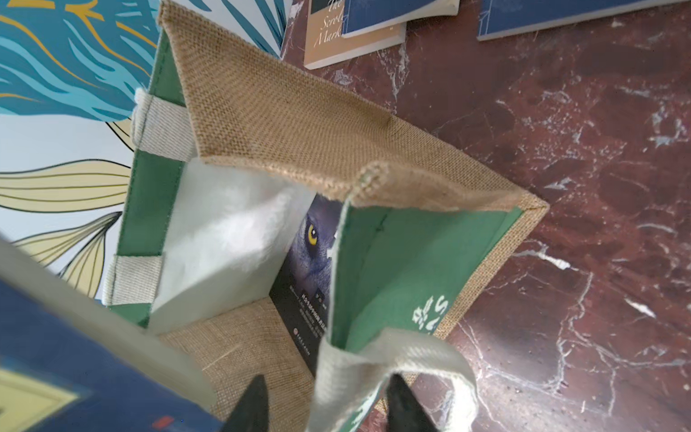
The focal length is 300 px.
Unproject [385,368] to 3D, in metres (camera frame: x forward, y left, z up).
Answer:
(0.091, -0.011, -0.042)

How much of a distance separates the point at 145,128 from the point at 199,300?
0.160 metres

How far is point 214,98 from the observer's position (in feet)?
0.523

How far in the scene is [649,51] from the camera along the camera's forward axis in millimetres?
225

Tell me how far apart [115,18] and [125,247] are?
0.317m

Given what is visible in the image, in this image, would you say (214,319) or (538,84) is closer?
(538,84)

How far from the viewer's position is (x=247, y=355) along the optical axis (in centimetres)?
29.1

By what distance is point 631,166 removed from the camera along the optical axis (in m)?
0.228

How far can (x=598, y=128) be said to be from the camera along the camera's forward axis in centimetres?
24.0

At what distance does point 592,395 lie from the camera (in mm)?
236

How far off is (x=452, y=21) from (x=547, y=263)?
0.227 m

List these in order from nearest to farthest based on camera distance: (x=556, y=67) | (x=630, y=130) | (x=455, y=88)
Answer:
(x=630, y=130), (x=556, y=67), (x=455, y=88)

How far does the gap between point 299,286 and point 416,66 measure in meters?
0.254

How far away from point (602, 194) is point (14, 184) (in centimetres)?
59.3

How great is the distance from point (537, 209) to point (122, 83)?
1.618 ft

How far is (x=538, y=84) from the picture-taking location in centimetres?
26.3

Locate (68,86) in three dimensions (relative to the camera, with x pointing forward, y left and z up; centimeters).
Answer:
(34.2, 33.6, 14.6)

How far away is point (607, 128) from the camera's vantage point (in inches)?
9.32

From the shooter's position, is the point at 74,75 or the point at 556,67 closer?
the point at 556,67

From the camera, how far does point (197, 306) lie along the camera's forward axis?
28.1 centimetres

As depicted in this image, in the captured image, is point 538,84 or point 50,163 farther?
point 50,163

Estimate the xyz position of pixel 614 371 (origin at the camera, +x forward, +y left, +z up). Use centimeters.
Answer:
(23.0, -19.0, -10.4)

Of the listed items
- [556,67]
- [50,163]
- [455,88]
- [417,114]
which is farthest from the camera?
[50,163]
